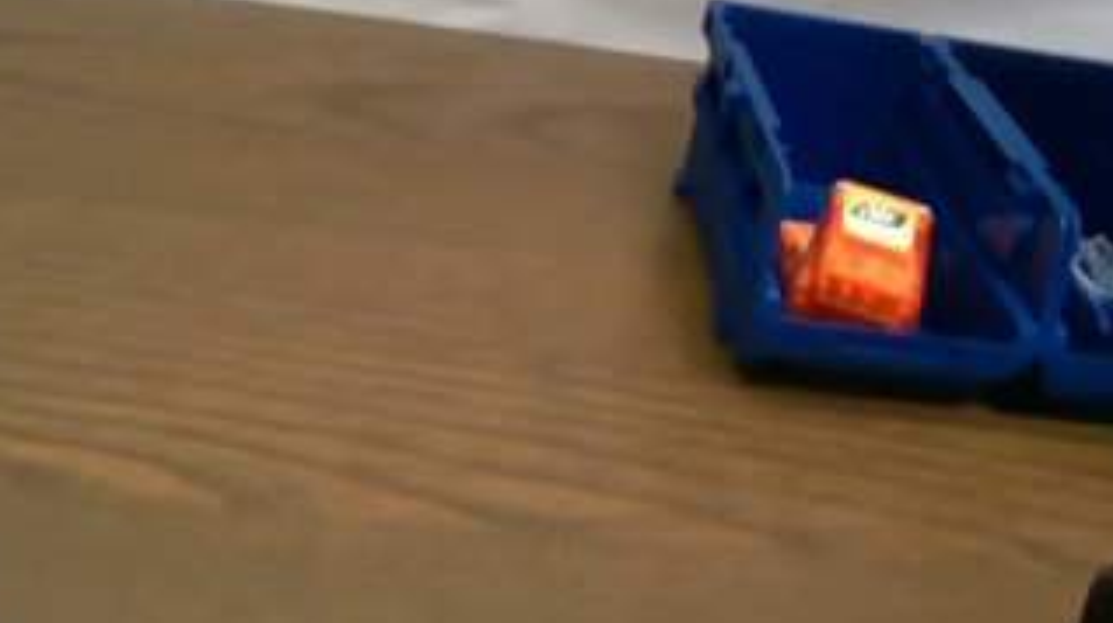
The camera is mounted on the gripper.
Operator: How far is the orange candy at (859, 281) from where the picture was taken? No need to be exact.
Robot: I'd estimate 39 cm.
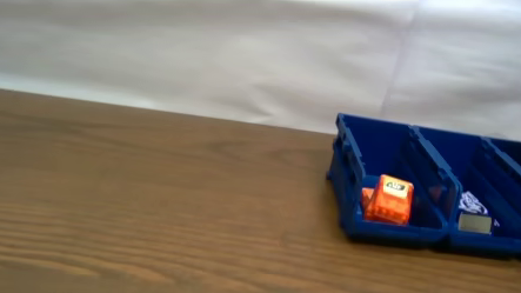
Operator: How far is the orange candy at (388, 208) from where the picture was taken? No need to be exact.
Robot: I'd estimate 39 cm.
